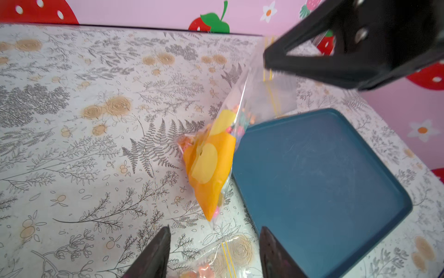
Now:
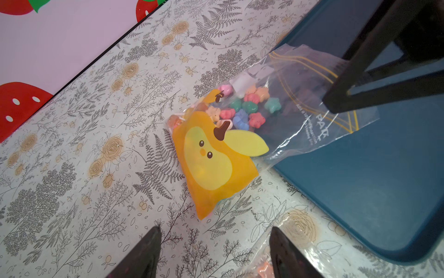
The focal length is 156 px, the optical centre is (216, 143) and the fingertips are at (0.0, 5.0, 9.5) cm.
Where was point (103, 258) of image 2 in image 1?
[56, 195]
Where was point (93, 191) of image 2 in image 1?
[78, 129]
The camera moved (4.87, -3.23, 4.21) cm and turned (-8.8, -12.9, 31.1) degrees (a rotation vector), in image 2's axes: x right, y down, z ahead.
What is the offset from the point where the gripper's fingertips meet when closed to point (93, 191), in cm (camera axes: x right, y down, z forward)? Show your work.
Match in image 1: (78, 129)
Lens distortion: small
With the camera's turn undone = (78, 129) rotated by (8.8, 12.9, -31.1) degrees = (135, 164)
Parallax in x = 135 - 93 = 42 px
Pixels from centre = 135 - 216 = -81 px
Depth = (focal length * move right - pixels from centre * move ahead) / parallax = (156 * 4.87 - (-81) * 4.21) / 42 = (759.72 - (-341.01)) / 42 = 1100.73 / 42 = 26.2 cm
Right of the camera ≈ -20.8 cm
Down from the camera ≈ 7.5 cm
Offset = (right, down, depth) - fingertips = (-20.8, 7.5, 26.2) - (0.0, 5.0, 9.5) = (-20.8, 2.5, 16.7) cm
Between the fingers? no
